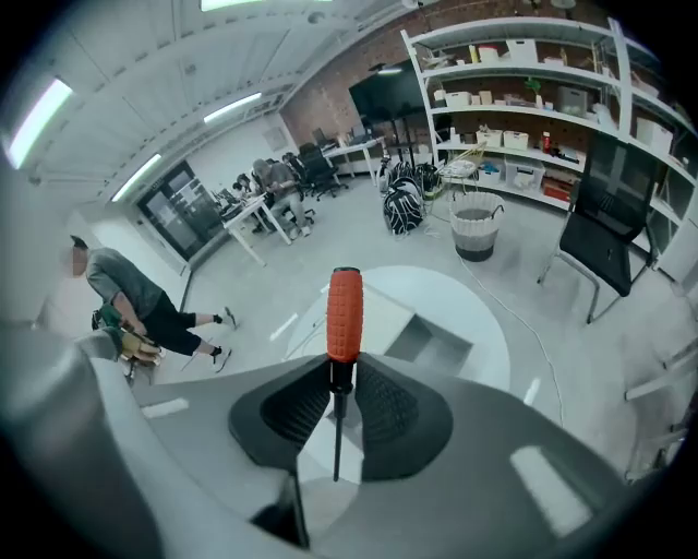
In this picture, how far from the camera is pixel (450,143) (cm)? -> 134.4 cm
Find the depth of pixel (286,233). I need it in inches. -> 91.2 in
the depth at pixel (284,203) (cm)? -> 200.3 cm
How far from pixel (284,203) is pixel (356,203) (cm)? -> 102.7 cm
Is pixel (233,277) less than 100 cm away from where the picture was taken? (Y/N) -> N
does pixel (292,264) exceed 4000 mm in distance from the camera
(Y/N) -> N
